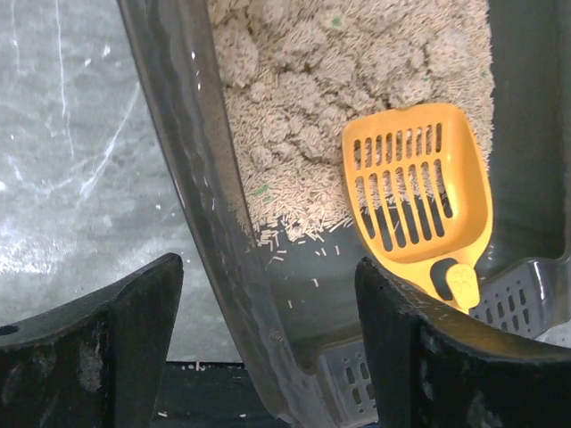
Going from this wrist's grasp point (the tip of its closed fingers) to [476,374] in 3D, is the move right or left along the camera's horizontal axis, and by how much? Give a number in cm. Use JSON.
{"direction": "right", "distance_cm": 3.6}

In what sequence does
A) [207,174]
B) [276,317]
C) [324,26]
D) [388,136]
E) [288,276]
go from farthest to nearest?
[288,276] > [388,136] > [324,26] > [276,317] > [207,174]

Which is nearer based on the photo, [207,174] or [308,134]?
[207,174]

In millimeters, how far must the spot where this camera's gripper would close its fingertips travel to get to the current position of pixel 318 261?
155

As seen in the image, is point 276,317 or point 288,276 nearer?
point 276,317

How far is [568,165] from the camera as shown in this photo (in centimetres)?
24.9

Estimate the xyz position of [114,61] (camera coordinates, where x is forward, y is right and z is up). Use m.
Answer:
(0.236, -0.106, 0.095)

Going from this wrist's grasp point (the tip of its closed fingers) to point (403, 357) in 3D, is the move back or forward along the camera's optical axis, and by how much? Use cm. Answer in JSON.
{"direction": "back", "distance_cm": 5.7}

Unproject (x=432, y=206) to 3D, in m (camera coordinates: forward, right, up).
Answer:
(0.301, 0.114, 0.006)

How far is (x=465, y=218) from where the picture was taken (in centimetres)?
28.5

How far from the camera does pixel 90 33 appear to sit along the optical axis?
23.0 centimetres

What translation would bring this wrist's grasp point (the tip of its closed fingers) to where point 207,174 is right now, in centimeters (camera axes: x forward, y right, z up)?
(1.7, -2.6, 3.6)

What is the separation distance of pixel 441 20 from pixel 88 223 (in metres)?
0.277

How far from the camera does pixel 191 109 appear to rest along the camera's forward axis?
156mm

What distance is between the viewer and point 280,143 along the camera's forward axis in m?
0.260

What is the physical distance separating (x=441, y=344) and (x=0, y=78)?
0.268 meters

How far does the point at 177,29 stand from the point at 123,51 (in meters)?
0.112

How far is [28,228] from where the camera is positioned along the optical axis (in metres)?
0.243

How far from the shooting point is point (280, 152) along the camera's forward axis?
26.0 centimetres

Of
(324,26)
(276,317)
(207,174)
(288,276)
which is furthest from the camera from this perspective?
(288,276)

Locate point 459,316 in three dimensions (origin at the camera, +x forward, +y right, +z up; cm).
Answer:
(8.9, 4.0, -2.4)

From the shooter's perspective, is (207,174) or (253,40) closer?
(207,174)

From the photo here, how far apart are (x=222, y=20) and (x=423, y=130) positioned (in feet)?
0.511

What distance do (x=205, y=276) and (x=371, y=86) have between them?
0.585 feet

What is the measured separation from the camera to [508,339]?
0.073 meters

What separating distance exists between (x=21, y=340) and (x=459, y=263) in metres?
0.242

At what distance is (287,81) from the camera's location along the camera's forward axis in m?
0.243
